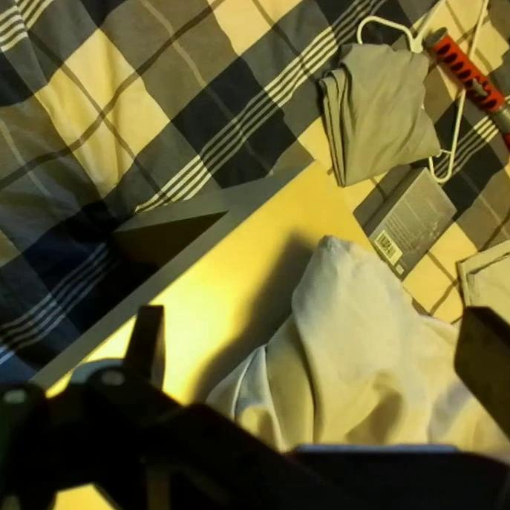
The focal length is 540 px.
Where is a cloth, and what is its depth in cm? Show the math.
Pixel: (378, 125)
Opposite edges: (370, 44), (386, 170)
Apparent span = √((386 − 370)² + (170 − 44)²) = 127 px
Actual span ≈ 20.0 cm
Distance = focal length × actual span / apparent span = 540 × 20.0 / 127 = 85.0 cm
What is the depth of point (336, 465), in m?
0.092
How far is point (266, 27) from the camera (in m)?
0.804
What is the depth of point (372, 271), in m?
0.321
